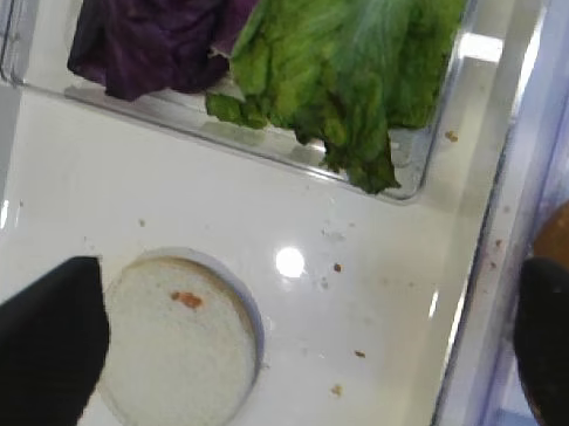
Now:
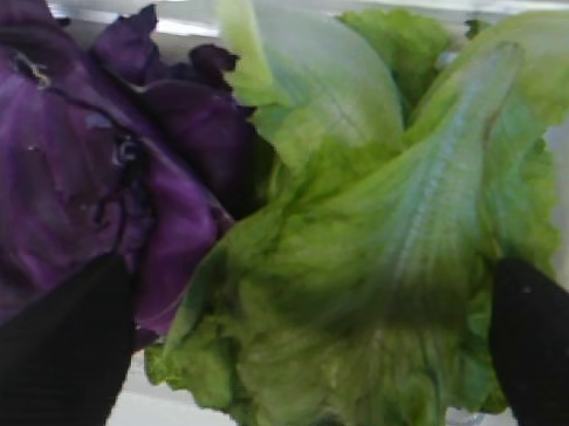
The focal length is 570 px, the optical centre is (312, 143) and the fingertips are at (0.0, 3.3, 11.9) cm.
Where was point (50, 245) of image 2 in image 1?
out of view
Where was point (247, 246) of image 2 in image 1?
out of view
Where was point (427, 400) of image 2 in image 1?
[377, 90]
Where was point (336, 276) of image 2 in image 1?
out of view
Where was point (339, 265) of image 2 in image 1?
out of view
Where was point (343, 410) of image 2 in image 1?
[330, 76]
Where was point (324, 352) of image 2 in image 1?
[324, 39]
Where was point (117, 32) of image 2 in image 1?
out of view
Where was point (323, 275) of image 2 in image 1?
out of view
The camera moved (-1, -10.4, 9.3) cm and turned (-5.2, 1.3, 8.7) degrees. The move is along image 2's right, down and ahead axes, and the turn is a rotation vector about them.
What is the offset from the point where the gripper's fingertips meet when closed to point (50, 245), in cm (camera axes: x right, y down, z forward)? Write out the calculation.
In image 1: out of view, so can't triangulate
Depth by eye ~ 14.3 cm
Right of the camera = (x - centre x) * depth / focal length = (50 - 312) * 14.3 / 570 = -6.6 cm
Down from the camera = (y - centre y) * depth / focal length = (245 - 143) * 14.3 / 570 = 2.6 cm
From the fingertips = (right, down, depth) - fingertips = (-6.6, 2.6, 14.3) - (0.0, 3.3, 11.9) = (-6.6, -0.7, 2.4) cm
Between the fingers? no
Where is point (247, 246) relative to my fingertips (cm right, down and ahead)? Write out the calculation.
In image 1: out of view, so can't triangulate
Depth by eye ~ 12.6 cm
Right of the camera = (x - centre x) * depth / focal length = (247 - 312) * 12.6 / 570 = -1.4 cm
Down from the camera = (y - centre y) * depth / focal length = (246 - 143) * 12.6 / 570 = 2.3 cm
From the fingertips = (right, down, depth) - fingertips = (-1.4, 2.3, 12.6) - (0.0, 3.3, 11.9) = (-1.4, -1.0, 0.7) cm
Between the fingers? maybe
